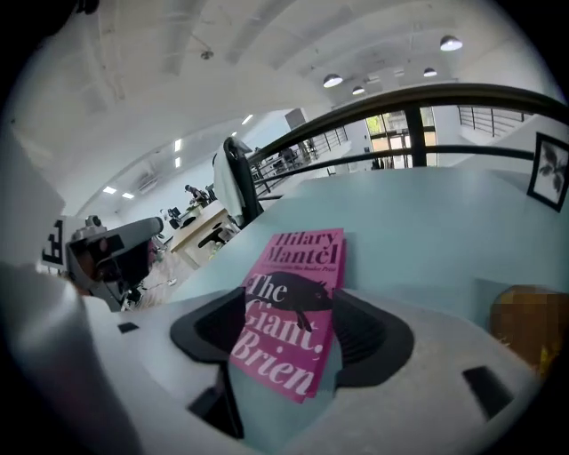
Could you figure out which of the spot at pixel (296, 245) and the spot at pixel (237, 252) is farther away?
the spot at pixel (237, 252)

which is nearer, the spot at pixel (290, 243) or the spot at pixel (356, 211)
the spot at pixel (290, 243)

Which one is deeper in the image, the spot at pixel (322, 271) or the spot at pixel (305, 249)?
the spot at pixel (305, 249)

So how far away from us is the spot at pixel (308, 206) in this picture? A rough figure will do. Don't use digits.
seventeen inches

